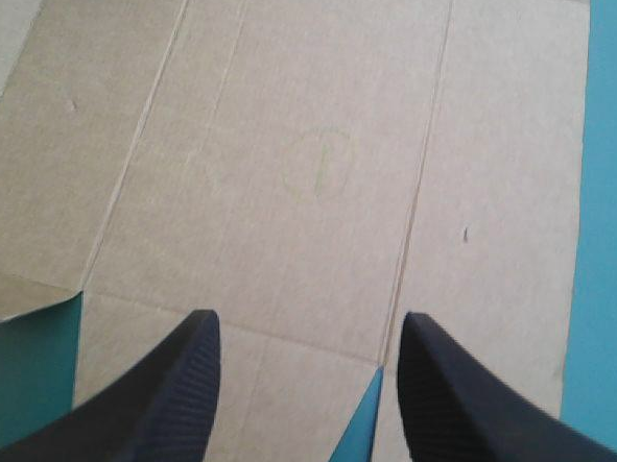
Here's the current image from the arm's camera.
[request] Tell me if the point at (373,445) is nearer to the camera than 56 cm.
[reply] Yes.
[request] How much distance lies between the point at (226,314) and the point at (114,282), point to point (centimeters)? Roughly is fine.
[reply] Roughly 7 cm in a straight line.
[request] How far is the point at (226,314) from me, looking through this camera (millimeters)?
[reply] Roughly 299 mm from the viewpoint.
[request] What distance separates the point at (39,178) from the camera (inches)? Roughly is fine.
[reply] Maybe 13 in.
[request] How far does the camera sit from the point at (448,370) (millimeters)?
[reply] Approximately 92 mm.
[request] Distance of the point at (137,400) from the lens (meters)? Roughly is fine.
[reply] Close to 0.08 m.
